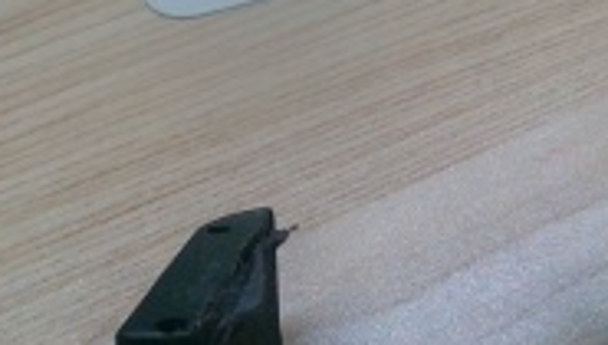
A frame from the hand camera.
The spot at (570, 87) sits 13.7 cm from the camera.
Along the camera's viewing axis, the spot at (50, 221) is 12.7 cm out.
The distance between the lens and the spot at (573, 208) is 11.8 cm.
The distance from the spot at (389, 156) to the spot at (461, 333) is 3.7 cm.
Along the camera's viewing axis, the spot at (389, 156) is 12.9 cm out.
The spot at (294, 294) lies at roughly 11.3 cm from the camera.
